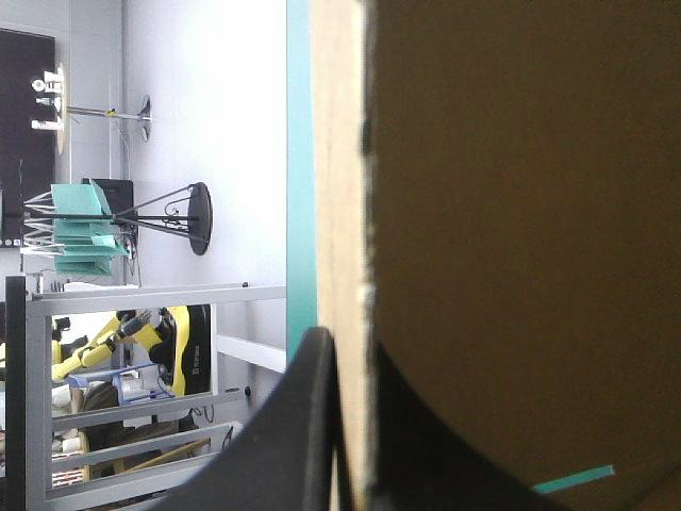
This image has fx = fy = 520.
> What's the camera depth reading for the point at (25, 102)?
159.6 inches
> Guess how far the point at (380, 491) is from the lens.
2.4 inches
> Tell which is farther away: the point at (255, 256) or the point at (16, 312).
the point at (255, 256)
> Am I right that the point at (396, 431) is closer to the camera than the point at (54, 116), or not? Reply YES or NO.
YES
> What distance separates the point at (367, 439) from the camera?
3.0 inches
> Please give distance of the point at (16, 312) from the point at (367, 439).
51.1 inches
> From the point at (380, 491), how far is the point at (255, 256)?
91.9 inches
